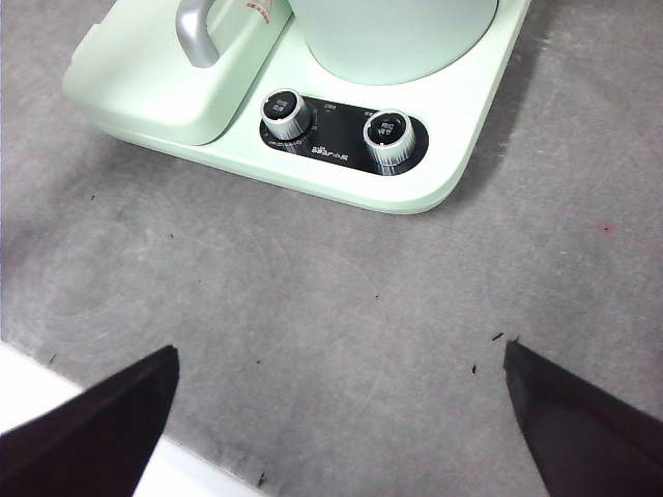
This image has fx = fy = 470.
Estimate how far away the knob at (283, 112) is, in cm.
35.7
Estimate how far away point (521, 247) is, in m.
0.333
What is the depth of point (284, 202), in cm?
40.1
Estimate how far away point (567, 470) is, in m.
0.094
